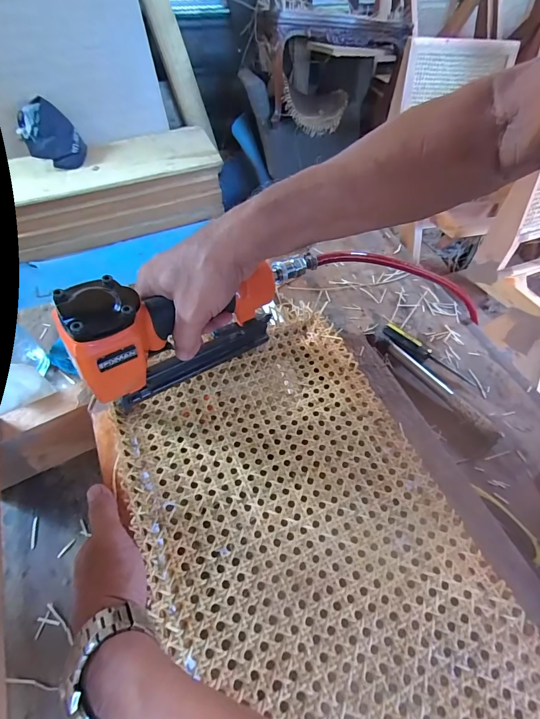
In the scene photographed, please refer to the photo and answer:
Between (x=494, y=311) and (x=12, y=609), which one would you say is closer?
(x=12, y=609)

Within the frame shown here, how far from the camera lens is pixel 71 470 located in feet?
1.625

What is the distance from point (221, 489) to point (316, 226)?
0.879ft

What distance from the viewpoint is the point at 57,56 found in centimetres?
149.4

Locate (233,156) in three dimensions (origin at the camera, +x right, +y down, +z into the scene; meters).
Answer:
(-0.212, -1.178, 2.115)

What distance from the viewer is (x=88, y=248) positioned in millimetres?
1693

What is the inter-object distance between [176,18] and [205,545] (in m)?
2.038

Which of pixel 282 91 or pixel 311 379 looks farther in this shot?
pixel 282 91

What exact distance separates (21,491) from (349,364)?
44.9 centimetres

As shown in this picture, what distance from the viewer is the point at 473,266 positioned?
50.07 inches

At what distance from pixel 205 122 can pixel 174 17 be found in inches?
16.77

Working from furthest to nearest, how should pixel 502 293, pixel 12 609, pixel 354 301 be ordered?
pixel 502 293, pixel 354 301, pixel 12 609

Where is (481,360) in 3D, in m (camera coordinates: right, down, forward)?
(0.358, 0.002, 0.619)

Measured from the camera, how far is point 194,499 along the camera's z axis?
0.363 metres

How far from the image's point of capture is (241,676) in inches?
11.32

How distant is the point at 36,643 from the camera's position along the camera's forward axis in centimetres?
39.2

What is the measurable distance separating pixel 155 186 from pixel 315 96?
105.1 cm

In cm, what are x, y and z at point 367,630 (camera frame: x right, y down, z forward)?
(8.4, 23.3, 31.4)

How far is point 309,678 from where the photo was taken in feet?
0.956

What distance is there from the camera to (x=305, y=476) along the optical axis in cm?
38.6

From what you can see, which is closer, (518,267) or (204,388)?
(204,388)

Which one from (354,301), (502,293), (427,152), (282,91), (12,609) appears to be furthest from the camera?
(282,91)

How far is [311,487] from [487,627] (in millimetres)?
186
